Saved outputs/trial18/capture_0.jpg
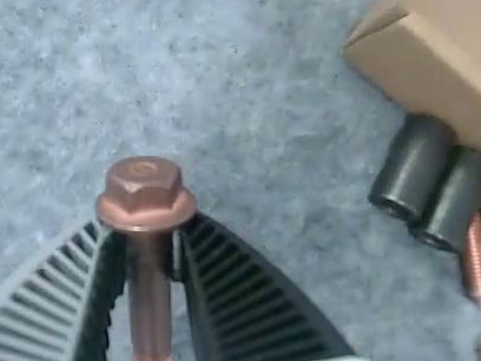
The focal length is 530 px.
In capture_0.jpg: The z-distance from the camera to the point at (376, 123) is 20.0 centimetres.
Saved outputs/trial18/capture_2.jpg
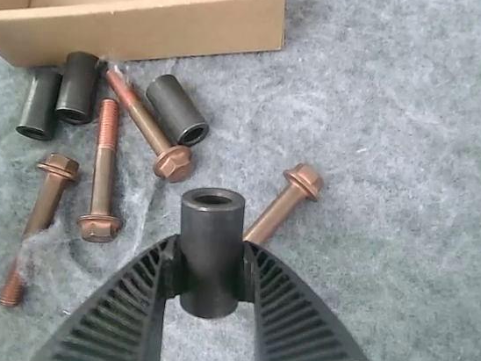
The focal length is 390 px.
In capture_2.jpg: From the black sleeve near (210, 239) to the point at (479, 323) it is 12.5 centimetres.
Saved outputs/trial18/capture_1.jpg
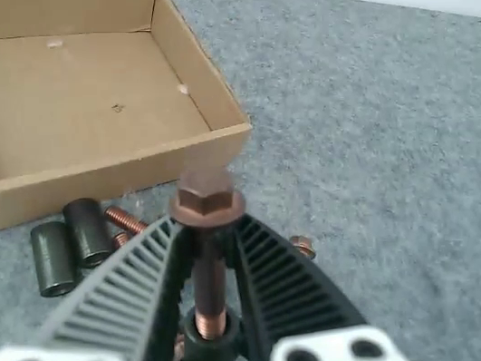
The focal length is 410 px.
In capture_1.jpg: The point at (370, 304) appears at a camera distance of 26.3 centimetres.
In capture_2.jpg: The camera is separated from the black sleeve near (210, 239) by 11.3 centimetres.
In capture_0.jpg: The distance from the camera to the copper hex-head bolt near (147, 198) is 11.1 centimetres.
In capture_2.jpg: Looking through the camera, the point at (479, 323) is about 16.3 centimetres away.
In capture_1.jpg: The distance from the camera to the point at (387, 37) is 47.4 centimetres.
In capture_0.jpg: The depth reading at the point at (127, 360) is 16.8 centimetres.
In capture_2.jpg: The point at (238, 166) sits 20.0 centimetres from the camera.
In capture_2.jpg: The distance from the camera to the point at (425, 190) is 18.4 centimetres.
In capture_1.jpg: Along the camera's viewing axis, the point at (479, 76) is 48.9 centimetres out.
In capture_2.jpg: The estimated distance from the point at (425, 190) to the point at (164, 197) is 12.4 centimetres.
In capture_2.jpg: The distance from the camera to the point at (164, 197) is 19.8 centimetres.
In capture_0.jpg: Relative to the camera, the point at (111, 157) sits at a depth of 17.2 centimetres.
